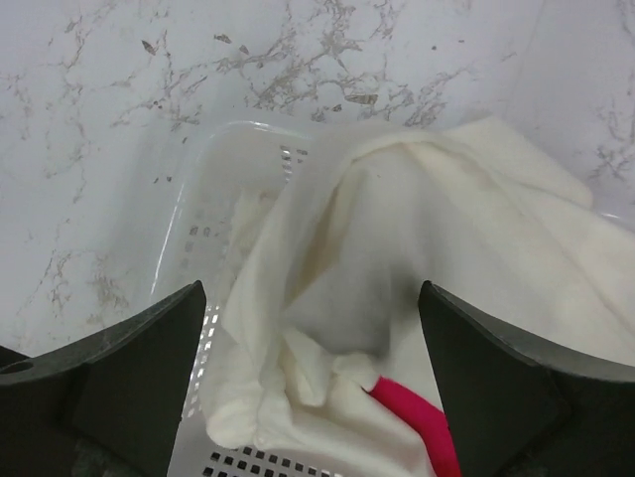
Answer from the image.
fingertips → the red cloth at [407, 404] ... 11.7 cm.
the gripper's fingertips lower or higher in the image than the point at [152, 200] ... Lower.
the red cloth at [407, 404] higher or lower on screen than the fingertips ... Lower.
